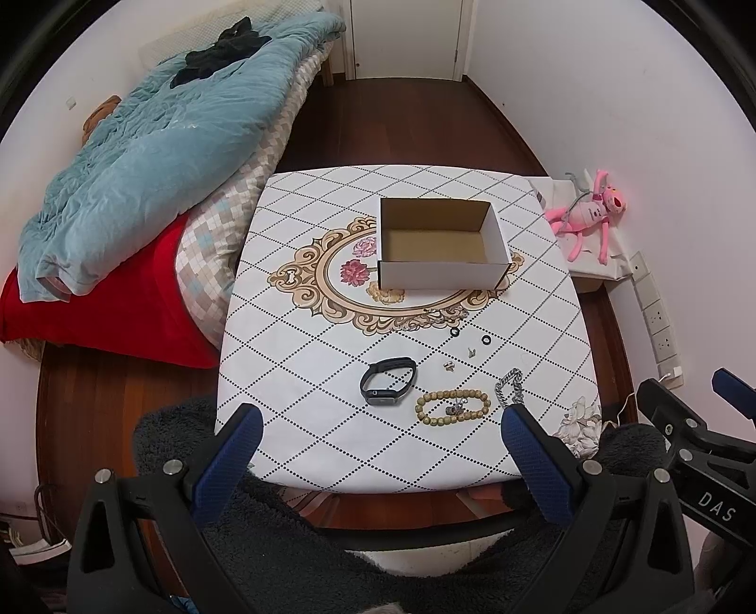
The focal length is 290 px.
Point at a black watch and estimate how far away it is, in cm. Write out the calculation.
Pixel: (376, 397)
Edge pixels: (360, 384), (414, 379)
Span in the image = √((414 - 360)² + (384 - 379)²) = 54 px
Physical span ≈ 6.9 cm
Depth = focal length × physical span / span in the image = 290 × 6.9 / 54 = 37.1 cm
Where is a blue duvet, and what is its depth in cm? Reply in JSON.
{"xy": [166, 146], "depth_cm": 35.7}
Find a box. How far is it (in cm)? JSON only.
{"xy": [431, 243], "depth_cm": 44.5}
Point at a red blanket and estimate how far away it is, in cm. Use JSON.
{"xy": [135, 312], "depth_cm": 44.1}
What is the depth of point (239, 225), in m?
0.496
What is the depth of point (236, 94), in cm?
46.3
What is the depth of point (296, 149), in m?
1.262
